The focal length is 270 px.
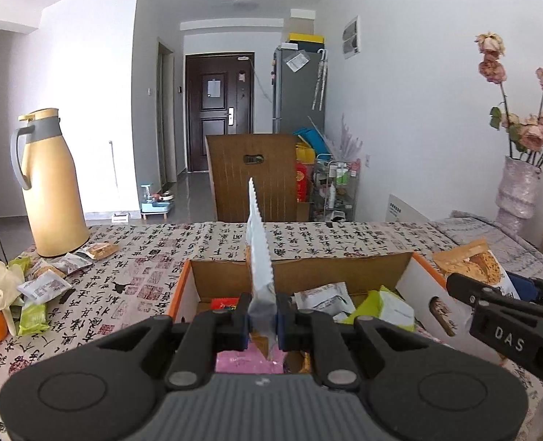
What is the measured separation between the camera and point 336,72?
7.680 feet

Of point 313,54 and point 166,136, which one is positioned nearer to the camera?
point 313,54

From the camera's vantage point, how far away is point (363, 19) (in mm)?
1586

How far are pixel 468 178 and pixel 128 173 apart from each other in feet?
9.049

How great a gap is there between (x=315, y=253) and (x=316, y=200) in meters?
1.746

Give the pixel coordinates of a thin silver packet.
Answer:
[260,251]

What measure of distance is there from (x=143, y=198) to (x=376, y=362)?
2978mm

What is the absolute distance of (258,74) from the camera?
4131mm

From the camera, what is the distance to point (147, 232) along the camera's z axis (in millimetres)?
581

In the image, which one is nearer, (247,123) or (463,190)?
(463,190)

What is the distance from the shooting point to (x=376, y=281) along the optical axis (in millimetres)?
381

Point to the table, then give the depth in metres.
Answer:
(123, 265), 0.438 metres

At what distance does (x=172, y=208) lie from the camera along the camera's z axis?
9.516ft

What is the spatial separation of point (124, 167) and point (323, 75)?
2.326m

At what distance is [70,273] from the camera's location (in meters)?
0.397

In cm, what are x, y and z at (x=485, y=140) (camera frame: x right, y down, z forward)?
(79.6, -30.7, 74.7)

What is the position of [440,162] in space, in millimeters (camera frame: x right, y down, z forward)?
(773, -274, 1054)

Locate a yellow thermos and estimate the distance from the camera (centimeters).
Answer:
(51,185), 41.2 centimeters

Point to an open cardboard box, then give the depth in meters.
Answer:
(407, 276), 0.372 meters

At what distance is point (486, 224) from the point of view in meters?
0.610

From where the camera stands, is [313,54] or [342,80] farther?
[313,54]
